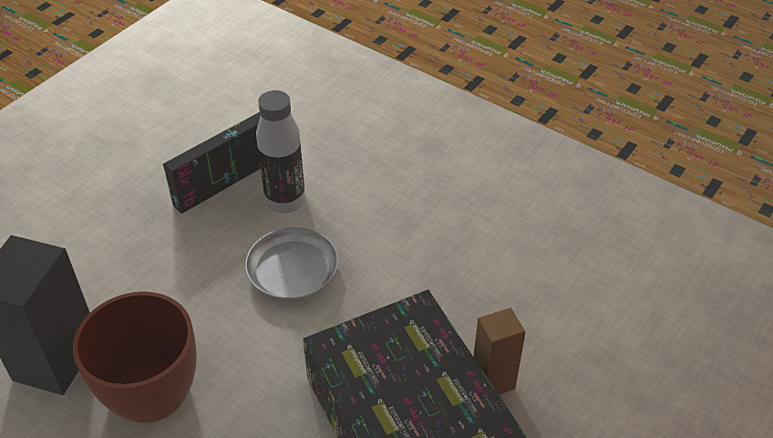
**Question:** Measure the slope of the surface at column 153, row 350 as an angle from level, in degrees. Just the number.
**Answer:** 67

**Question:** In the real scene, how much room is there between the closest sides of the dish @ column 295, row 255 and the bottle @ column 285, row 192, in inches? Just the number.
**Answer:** 1.3

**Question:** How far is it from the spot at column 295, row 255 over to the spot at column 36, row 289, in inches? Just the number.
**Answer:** 10.3

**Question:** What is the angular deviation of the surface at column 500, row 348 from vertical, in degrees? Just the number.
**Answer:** 0

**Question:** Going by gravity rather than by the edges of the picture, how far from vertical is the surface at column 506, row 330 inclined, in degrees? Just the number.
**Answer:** 90

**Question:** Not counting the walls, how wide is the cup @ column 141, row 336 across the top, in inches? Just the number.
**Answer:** 3.5

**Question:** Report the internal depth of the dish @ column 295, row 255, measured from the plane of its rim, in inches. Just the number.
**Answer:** 0.4

